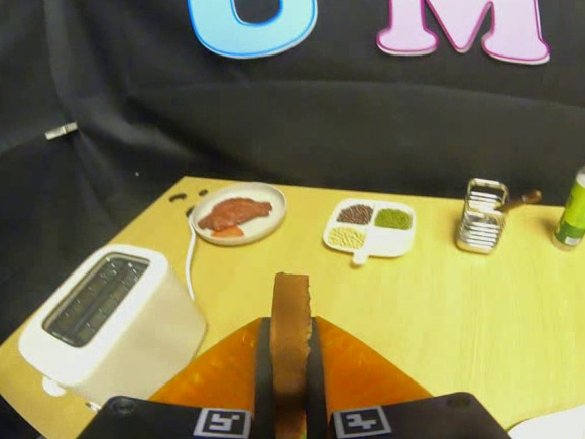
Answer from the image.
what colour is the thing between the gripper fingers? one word Brown
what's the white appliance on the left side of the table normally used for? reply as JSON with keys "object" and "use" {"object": "toaster", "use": "toasting bread"}
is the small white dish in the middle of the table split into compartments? Yes, it has three compartments.
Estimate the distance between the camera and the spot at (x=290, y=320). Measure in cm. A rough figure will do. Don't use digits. twelve centimetres
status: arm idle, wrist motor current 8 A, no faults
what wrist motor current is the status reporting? The wrist motor current is 8 A.
